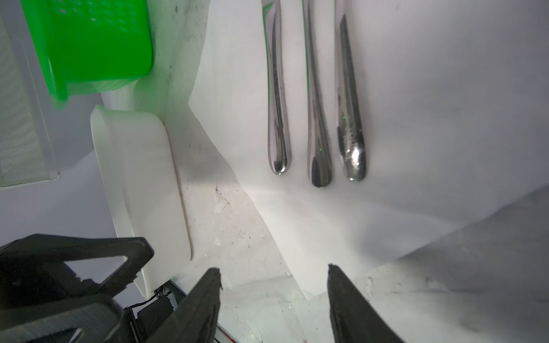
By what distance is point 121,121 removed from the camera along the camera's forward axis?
8.62 inches

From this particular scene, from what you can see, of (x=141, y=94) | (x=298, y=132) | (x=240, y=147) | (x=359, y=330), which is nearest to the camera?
(x=359, y=330)

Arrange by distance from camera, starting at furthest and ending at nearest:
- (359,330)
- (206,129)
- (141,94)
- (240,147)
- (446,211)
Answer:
(141,94) > (206,129) > (240,147) > (446,211) > (359,330)

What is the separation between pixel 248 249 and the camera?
0.618 ft

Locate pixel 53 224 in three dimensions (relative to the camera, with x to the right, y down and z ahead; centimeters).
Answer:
(-57.1, 14.2, 50.3)

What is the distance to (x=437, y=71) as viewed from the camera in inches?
2.98

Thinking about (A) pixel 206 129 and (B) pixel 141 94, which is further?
(B) pixel 141 94

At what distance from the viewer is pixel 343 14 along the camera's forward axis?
0.093m

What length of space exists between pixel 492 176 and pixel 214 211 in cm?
21.3

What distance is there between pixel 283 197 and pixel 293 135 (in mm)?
44

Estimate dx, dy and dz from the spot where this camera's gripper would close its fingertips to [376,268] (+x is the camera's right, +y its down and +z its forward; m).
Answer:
(0.060, 0.003, 0.013)

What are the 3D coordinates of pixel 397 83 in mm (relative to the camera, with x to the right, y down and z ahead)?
(56, -34, 85)

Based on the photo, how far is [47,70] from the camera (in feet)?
0.558

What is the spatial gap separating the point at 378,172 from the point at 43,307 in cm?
16.4

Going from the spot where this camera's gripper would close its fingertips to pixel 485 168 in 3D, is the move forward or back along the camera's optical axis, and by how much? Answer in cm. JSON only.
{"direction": "back", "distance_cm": 2.2}

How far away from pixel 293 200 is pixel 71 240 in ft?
0.481

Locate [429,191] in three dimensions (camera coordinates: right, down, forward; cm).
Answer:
(7.0, 1.0, 8.5)

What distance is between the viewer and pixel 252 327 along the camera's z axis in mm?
213

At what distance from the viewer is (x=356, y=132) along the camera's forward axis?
99 mm

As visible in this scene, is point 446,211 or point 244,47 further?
point 244,47

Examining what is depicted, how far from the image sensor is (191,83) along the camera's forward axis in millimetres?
201

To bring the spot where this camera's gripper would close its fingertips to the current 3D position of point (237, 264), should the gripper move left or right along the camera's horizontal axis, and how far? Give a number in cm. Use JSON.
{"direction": "left", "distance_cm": 3.6}

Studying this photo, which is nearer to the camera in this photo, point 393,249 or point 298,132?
point 393,249

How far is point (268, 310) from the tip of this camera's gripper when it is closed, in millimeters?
123

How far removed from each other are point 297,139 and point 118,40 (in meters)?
0.231

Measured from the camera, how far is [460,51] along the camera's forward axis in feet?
0.232

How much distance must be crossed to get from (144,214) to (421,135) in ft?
0.884
